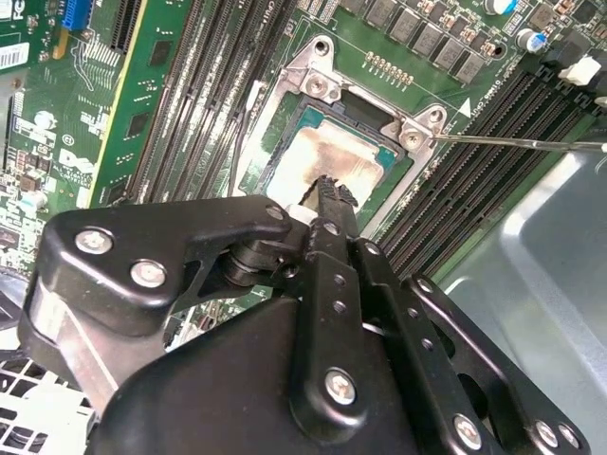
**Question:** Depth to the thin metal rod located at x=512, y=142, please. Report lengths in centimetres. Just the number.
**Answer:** 12.0

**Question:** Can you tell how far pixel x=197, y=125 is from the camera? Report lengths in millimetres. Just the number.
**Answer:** 162

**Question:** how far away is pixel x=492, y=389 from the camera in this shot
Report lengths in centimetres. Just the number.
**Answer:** 9.4

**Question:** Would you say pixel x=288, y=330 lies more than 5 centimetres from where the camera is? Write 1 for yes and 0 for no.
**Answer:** 1

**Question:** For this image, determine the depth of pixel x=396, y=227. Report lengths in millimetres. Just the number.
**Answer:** 188

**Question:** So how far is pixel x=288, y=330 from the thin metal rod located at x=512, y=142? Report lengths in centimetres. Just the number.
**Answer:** 9.5

